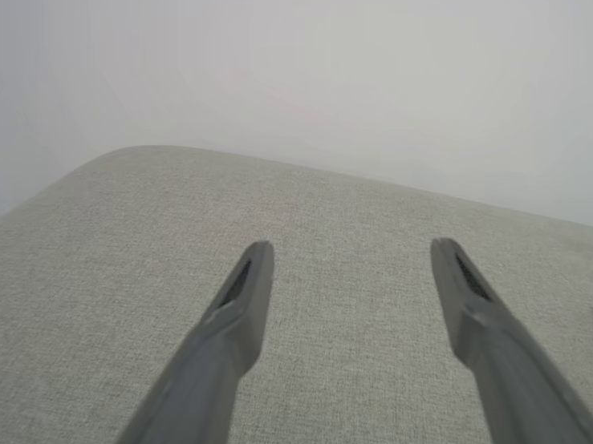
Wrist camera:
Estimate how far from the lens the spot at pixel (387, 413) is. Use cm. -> Roughly 23.2 cm
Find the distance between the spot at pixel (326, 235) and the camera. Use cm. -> Roughly 37.1 cm
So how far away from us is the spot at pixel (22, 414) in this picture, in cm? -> Roughly 22.4 cm
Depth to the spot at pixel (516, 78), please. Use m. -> Roughly 0.552 m
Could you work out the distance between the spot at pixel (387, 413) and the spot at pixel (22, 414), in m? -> Roughly 0.192 m
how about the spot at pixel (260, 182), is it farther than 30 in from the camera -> No
